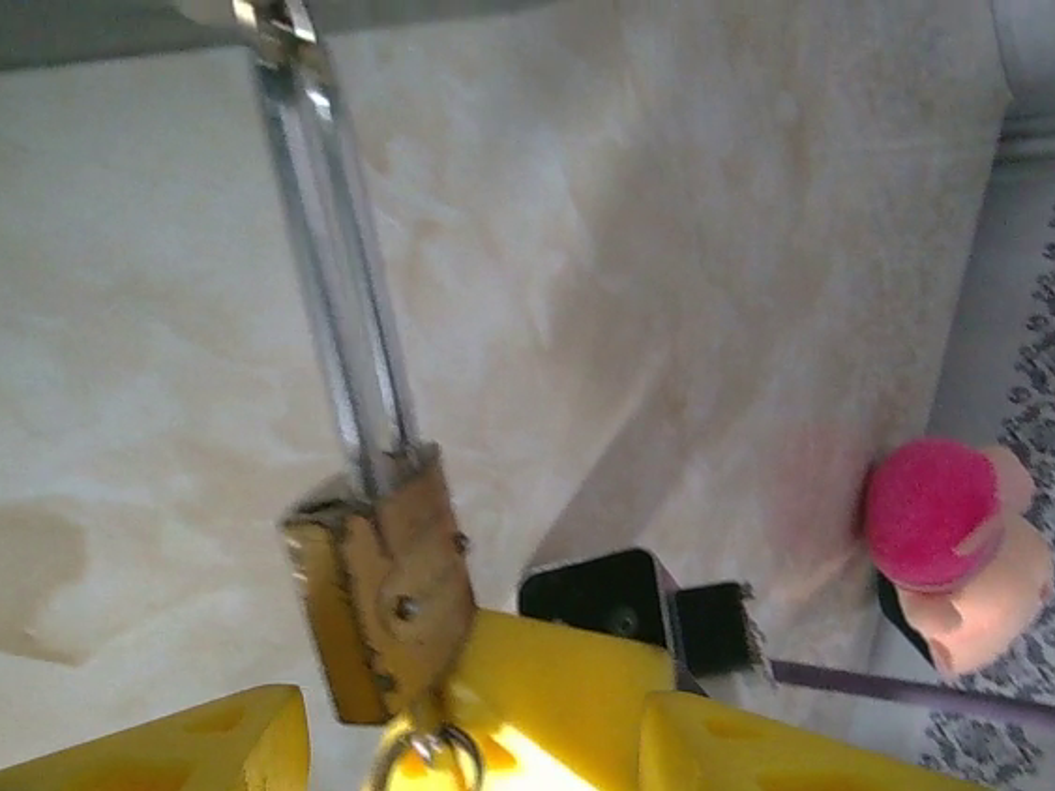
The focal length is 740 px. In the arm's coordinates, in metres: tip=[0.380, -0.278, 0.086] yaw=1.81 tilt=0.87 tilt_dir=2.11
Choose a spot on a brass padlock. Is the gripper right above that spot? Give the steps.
Brass padlock: at (390, 604)
Spot straight below the gripper: (448, 712)
Offset right in the image ≈ -0.009 m
Offset up in the image ≈ 0.018 m
Image right, in the arm's axes = (cos(yaw), sin(yaw)) = (cos(1.81), sin(1.81)) = (-0.237, 0.972)
Image up, in the arm's axes = (-sin(yaw), cos(yaw)) = (-0.972, -0.237)
Move = offset right × image right + offset up × image up = -0.009 × (-0.237, 0.972) + 0.018 × (-0.972, -0.237) = (-0.015, -0.013) m
Target = tip + move = (0.380, -0.278) + (-0.015, -0.013) = (0.365, -0.291) m
Length of the move = √((-0.015)² + (-0.013)²) = 0.01985 m
Lined up (within 0.02 m)? 0.01985 < 0.02, so yes
